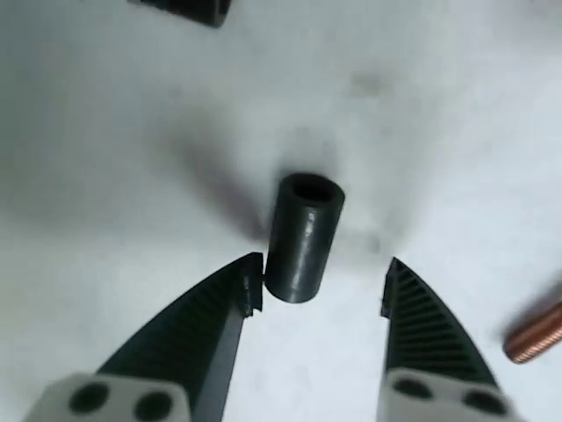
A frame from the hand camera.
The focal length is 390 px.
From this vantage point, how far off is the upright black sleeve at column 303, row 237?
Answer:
I'd estimate 5.1in.
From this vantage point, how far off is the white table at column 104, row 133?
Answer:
I'd estimate 5.1in.
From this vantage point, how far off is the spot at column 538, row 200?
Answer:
I'd estimate 5.2in.
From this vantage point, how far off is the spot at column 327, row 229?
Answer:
I'd estimate 5.1in.
